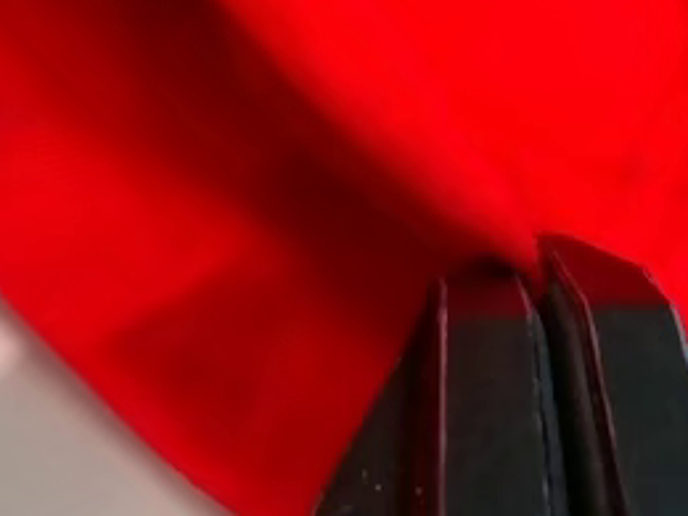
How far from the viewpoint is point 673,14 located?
13.5cm

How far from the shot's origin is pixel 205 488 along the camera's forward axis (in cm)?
10.4

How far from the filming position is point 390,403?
0.07 m

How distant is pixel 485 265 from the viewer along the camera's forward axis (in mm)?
82

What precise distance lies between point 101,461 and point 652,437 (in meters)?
0.06

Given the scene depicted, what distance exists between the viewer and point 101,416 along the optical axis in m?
0.10

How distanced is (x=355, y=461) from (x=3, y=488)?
42 millimetres

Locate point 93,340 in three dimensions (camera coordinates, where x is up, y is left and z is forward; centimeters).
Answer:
(-0.7, 2.2, 9.6)

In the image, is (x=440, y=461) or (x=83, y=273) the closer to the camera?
(x=440, y=461)

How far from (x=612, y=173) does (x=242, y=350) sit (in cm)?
5.8

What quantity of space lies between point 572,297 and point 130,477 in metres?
0.05

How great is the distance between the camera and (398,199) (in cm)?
9.4

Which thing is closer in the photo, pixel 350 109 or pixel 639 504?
pixel 639 504

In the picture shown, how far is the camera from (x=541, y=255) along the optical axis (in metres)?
0.08

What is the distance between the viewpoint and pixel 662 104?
133mm

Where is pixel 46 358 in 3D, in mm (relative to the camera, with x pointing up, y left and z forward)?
(-9, 27, 97)

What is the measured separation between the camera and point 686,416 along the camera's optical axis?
6.4cm

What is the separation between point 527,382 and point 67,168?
48 millimetres

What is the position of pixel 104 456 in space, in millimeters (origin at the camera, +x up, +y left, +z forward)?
(-19, 22, 101)

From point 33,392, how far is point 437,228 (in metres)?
0.04
